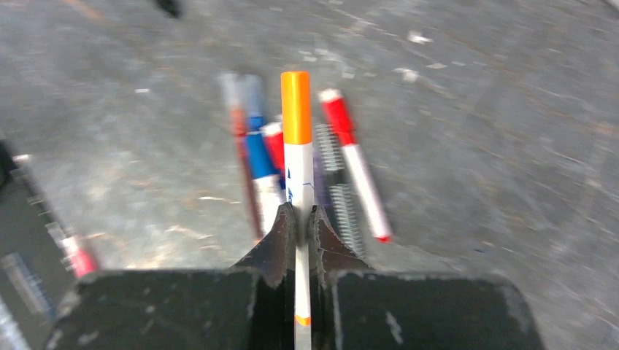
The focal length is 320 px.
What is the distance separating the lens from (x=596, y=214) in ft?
0.617

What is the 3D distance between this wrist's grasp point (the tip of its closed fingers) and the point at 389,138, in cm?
10.0

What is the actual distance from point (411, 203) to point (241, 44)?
0.574ft

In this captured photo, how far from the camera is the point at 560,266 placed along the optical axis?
19.4 cm

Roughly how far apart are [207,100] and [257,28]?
0.226 feet

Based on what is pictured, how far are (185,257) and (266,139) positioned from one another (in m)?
0.132

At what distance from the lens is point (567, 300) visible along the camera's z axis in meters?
0.194

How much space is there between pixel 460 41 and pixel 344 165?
111 millimetres

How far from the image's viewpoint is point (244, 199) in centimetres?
25.1

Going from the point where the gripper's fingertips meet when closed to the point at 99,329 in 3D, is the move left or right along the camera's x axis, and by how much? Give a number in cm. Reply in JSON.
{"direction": "left", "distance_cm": 1.9}

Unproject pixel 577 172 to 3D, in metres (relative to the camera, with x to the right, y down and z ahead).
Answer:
(0.163, -0.002, 0.189)

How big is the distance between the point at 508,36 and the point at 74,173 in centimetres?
37.4

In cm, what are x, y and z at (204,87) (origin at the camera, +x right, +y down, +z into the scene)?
(-8.4, -7.2, 25.6)

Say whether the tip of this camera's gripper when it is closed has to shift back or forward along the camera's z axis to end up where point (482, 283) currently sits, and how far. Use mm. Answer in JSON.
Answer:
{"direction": "back", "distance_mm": 116}

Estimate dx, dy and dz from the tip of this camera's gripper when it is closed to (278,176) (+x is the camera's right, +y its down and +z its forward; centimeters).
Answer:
(-1.9, -1.6, 7.3)

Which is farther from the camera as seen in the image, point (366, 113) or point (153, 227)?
point (153, 227)

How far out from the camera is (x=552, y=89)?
19.1 centimetres

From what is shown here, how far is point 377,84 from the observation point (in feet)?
0.718

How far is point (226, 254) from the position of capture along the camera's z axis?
0.259 m

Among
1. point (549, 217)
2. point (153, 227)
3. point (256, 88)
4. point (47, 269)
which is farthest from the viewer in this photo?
point (47, 269)

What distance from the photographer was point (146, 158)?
0.276m

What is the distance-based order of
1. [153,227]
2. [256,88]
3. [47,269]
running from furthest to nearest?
[47,269] → [153,227] → [256,88]

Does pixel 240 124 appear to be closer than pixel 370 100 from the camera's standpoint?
No

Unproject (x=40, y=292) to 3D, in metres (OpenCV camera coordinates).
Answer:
(-0.272, 0.118, 0.318)

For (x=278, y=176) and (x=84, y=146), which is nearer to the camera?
(x=278, y=176)

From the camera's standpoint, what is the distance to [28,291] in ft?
1.055

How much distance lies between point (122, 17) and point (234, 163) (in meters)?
0.168
